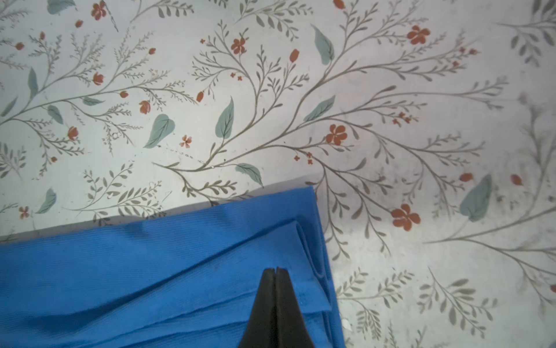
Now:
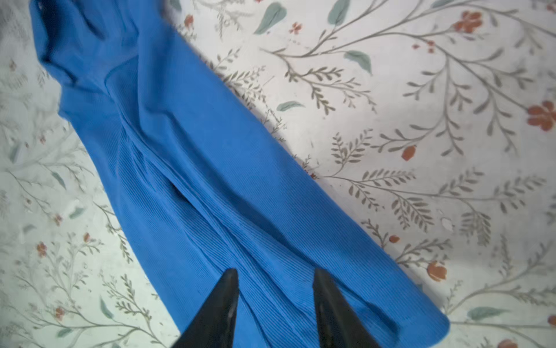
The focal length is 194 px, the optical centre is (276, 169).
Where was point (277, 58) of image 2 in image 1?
[171, 172]
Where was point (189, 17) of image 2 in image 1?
[73, 130]
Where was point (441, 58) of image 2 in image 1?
[319, 167]
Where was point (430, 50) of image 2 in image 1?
[309, 162]
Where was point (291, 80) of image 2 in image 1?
[189, 195]
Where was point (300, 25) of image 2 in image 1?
[190, 138]
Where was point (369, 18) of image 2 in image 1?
[252, 131]
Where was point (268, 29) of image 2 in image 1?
[159, 142]
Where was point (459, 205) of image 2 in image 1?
[352, 304]
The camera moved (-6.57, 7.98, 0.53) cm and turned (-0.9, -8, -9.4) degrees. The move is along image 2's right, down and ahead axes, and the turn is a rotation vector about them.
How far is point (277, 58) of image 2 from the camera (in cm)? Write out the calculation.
Same point in image 1: (171, 172)
Lens distortion: small, but non-square pixels can throw off triangulation
Depth: about 17.3 cm
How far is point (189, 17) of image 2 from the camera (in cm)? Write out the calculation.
Same point in image 1: (73, 130)
Lens distortion: small, but non-square pixels can throw off triangulation
Depth: about 19.8 cm
